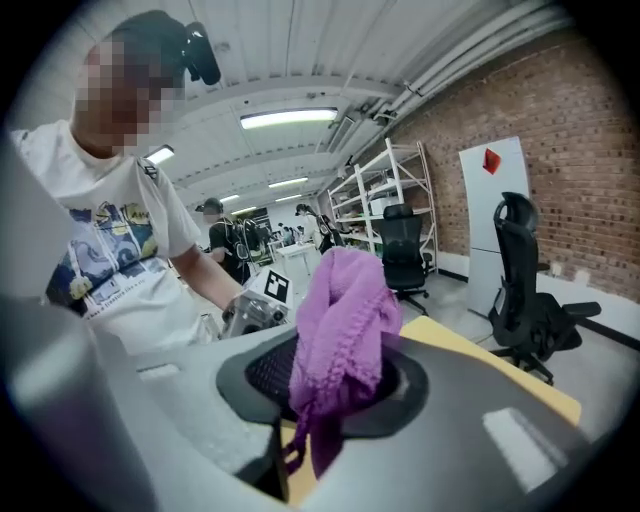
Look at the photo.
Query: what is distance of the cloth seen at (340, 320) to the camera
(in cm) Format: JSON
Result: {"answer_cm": 7}
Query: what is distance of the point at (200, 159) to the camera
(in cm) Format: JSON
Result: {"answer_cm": 204}
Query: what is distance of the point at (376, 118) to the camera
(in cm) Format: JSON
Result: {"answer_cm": 166}
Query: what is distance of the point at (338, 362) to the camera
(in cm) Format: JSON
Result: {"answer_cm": 6}
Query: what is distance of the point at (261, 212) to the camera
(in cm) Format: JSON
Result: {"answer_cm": 476}
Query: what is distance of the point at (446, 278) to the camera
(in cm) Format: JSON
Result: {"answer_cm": 167}
